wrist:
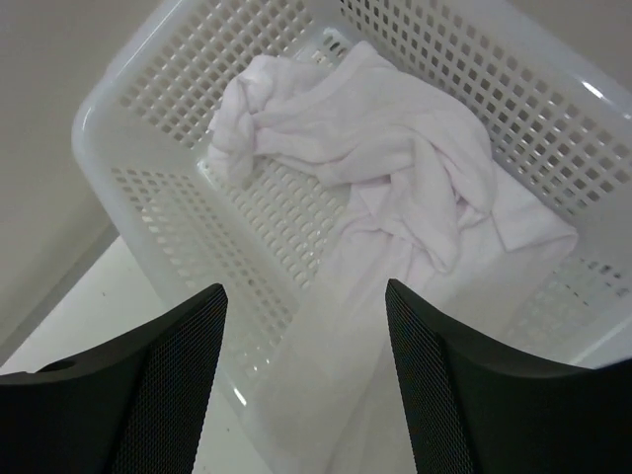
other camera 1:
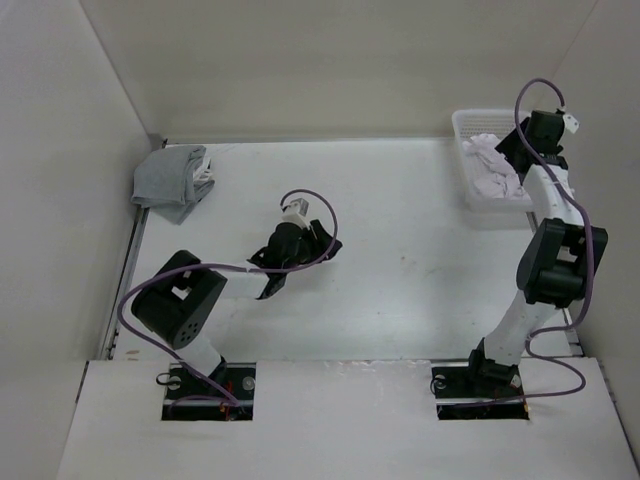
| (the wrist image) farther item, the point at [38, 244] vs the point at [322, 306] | The point at [38, 244]. |
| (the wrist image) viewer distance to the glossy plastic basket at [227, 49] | 31.1 cm. |
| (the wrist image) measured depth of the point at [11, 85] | 25.7 cm. |
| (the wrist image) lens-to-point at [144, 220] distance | 28.1 cm. |
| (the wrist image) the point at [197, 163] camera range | 37.3 cm. |
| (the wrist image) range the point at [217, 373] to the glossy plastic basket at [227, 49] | 24.7 cm. |
